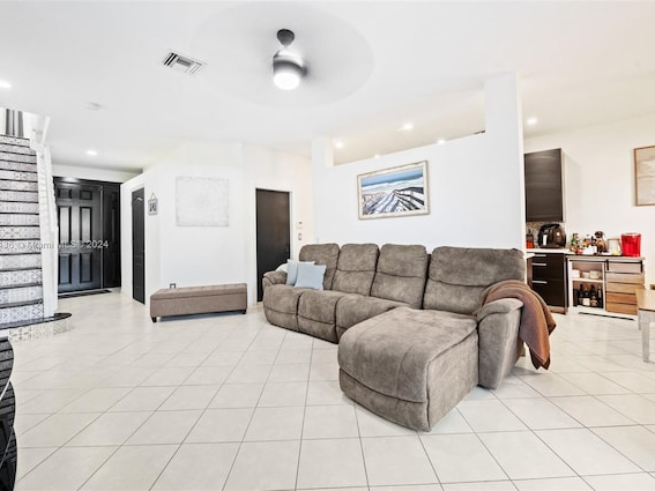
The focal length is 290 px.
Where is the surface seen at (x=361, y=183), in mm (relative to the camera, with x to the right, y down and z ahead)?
(503, -925, 4311)

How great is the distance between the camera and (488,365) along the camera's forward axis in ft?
6.92

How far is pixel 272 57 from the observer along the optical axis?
8.05 ft

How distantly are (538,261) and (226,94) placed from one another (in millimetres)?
4826

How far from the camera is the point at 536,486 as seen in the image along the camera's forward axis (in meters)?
1.29

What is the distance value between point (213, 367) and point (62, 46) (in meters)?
3.02

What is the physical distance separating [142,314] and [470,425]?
15.6ft

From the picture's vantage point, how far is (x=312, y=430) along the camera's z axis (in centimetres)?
172

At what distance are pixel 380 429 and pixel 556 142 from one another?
510cm

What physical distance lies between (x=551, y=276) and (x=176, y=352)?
16.4 feet

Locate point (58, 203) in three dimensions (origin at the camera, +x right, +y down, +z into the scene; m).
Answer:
(-5.54, -0.86, 6.07)

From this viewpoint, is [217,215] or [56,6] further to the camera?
[217,215]

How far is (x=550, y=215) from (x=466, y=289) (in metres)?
2.69

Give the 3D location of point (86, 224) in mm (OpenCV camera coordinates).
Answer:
(-5242, -453, 6401)

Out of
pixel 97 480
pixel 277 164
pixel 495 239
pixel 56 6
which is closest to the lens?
pixel 97 480

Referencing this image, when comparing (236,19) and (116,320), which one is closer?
(236,19)

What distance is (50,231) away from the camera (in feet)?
12.9

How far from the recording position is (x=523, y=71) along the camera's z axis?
2.89m

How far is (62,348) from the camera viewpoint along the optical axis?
10.4 ft

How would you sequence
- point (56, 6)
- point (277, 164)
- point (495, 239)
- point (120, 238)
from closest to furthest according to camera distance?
point (56, 6)
point (495, 239)
point (277, 164)
point (120, 238)

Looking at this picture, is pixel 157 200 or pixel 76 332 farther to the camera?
pixel 157 200

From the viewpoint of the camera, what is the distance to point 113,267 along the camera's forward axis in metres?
6.79

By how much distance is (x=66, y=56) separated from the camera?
260 centimetres
